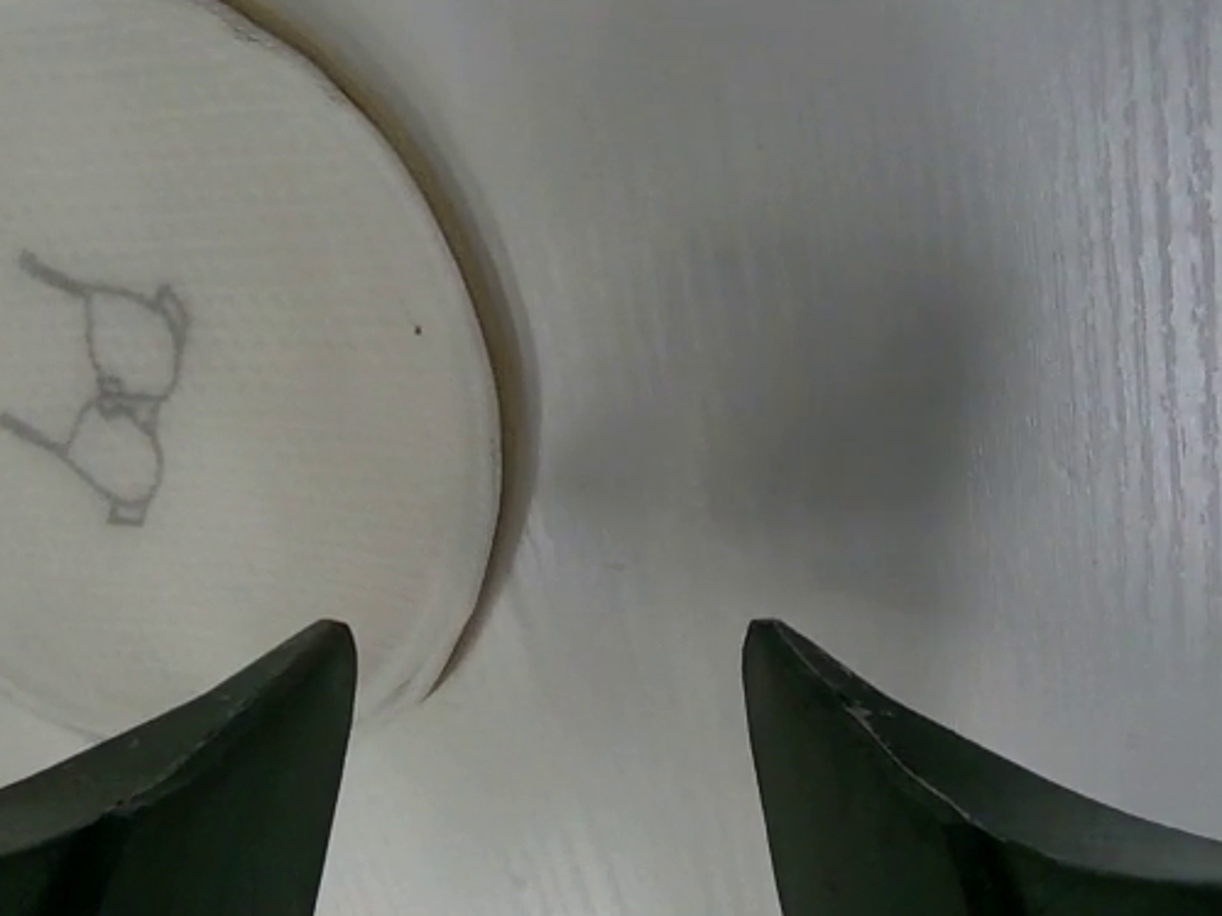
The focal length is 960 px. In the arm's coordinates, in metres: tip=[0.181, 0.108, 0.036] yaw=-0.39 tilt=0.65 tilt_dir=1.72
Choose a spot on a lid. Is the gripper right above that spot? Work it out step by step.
Lid: at (131, 349)
Where the gripper would land: (599, 573)
Offset right in the image ~ -0.097 m
Offset up in the image ~ 0.035 m
Image right, in the arm's axes = (cos(yaw), sin(yaw)) = (cos(-0.39), sin(-0.39)) = (0.925, -0.380)
Image up, in the arm's axes = (-sin(yaw), cos(yaw)) = (0.380, 0.925)
Move = offset right * image right + offset up * image up = -0.097 * (0.925, -0.380) + 0.035 * (0.380, 0.925) = (-0.076, 0.069) m
New position = tip + move = (0.181, 0.108) + (-0.076, 0.069) = (0.105, 0.177) m
Distance to move = sqrt((-0.076)**2 + 0.069**2) = 0.103 m
Lined up (within 0.02 m)? 0.103 >= 0.02, so no
